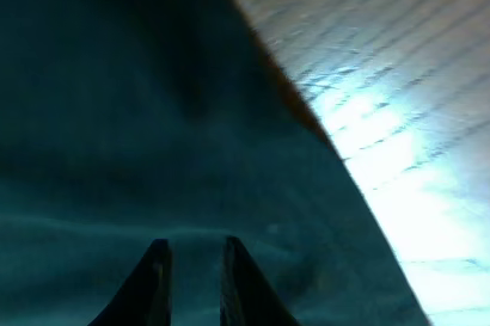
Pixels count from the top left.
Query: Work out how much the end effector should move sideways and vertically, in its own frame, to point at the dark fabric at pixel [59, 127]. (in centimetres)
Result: left by 4.3 / up by 2.0
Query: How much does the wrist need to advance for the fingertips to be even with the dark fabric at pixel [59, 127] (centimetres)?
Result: 3.8
